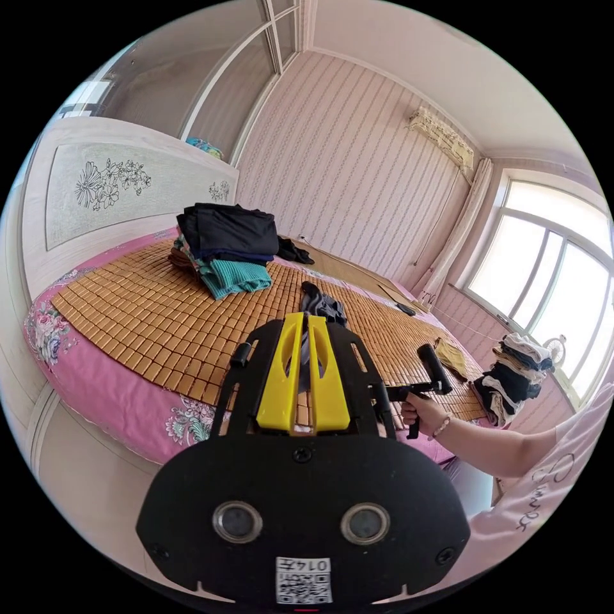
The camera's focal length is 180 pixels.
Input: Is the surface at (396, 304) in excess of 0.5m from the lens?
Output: Yes
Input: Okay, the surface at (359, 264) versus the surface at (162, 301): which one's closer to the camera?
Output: The surface at (162, 301)
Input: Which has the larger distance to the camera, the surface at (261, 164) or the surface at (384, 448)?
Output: The surface at (261, 164)
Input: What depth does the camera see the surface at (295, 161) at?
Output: ~1.4m
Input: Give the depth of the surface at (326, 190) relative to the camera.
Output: ~1.6m
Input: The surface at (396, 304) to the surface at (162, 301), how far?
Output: ~1.3m
